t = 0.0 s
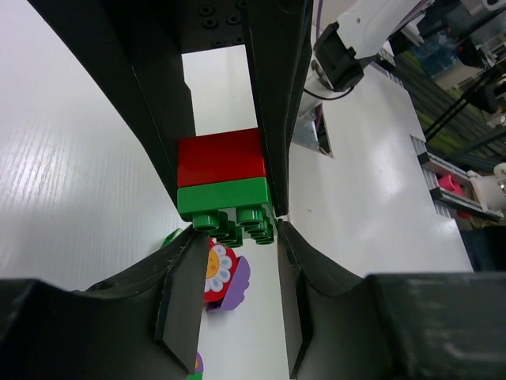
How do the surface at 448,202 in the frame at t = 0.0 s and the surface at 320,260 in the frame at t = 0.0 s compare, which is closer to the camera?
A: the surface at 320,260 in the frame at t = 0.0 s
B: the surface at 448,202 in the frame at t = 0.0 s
A
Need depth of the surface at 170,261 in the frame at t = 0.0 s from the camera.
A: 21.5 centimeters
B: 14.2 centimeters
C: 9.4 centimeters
C
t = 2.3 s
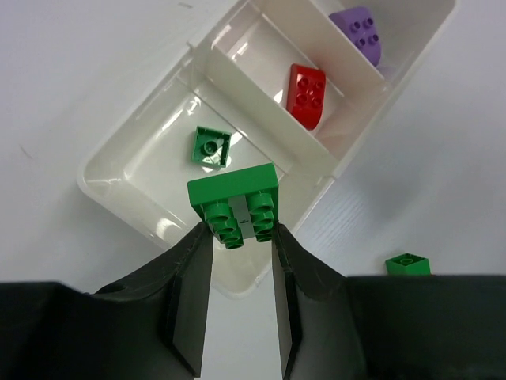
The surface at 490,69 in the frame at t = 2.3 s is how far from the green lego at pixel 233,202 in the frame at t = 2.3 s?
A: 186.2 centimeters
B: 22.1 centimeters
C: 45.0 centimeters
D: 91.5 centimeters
C
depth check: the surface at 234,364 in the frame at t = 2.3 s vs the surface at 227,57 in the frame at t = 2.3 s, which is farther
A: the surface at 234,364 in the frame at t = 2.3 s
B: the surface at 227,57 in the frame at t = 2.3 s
A
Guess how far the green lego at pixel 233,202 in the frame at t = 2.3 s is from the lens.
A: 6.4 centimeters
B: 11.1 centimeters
B
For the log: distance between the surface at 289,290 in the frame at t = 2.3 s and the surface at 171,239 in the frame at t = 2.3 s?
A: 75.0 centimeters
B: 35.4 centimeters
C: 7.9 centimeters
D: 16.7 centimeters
D
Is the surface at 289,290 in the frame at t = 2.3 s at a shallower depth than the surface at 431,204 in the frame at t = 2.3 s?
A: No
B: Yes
B
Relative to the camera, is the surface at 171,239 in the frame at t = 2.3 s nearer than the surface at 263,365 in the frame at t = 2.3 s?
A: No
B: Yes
B
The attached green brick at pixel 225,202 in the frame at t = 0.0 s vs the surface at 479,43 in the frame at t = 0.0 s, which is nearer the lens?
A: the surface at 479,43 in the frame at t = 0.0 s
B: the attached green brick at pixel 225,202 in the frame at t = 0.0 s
B
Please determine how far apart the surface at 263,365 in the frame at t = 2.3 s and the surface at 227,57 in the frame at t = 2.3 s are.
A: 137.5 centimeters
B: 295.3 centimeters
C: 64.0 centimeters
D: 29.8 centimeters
D
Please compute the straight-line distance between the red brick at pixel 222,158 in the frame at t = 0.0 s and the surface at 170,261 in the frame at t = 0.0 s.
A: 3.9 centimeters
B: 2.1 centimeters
A
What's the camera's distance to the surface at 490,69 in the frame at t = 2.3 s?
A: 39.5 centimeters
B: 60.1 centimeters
A
